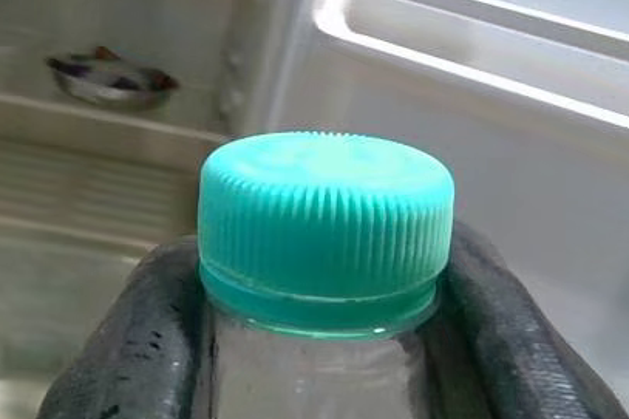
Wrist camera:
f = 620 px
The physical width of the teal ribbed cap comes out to 30 millimetres.
